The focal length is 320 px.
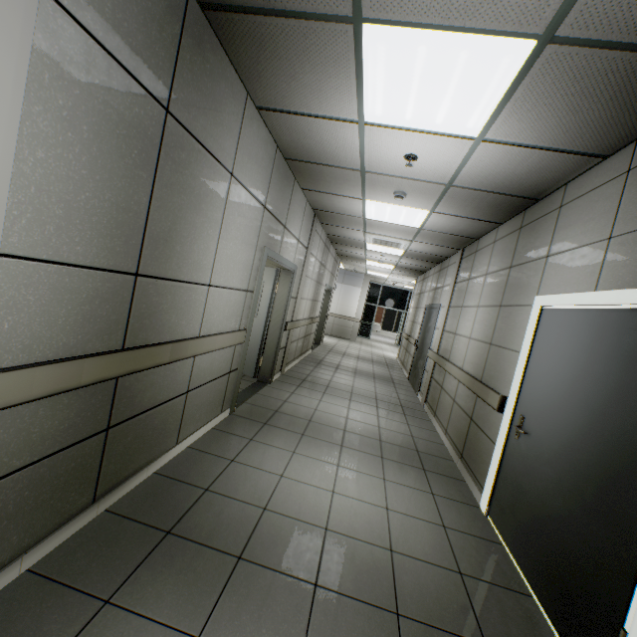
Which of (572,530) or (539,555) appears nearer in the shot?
(572,530)

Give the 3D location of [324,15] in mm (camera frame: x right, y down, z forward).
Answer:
(37, -1747, 1836)

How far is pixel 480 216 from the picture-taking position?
4.39 m

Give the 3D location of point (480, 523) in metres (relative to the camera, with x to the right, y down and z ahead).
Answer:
(1.51, 1.90, 2.96)

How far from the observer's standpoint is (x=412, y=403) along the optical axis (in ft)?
21.7

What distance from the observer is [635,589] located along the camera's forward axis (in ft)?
5.13

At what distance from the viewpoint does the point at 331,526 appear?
249 cm

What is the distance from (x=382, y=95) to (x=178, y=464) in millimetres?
3457

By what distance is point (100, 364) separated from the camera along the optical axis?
1776 millimetres

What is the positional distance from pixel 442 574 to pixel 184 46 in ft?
12.7

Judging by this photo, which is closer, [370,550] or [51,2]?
[51,2]

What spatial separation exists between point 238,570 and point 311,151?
380cm

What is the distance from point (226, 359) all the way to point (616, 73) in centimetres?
378

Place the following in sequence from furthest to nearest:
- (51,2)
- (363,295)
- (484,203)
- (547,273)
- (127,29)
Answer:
(363,295) > (484,203) > (547,273) > (127,29) > (51,2)

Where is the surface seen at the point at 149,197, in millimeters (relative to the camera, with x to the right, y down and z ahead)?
(-1024, -734, 1933)

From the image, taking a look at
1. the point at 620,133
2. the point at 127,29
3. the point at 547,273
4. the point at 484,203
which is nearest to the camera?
the point at 127,29

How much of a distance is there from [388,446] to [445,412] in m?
1.44

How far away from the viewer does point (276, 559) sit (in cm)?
206

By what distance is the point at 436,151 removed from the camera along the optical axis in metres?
2.99

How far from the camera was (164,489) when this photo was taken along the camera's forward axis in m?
2.48

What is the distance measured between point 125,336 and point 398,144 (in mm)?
2834

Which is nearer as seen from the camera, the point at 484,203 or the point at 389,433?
the point at 484,203

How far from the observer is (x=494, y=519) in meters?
2.94
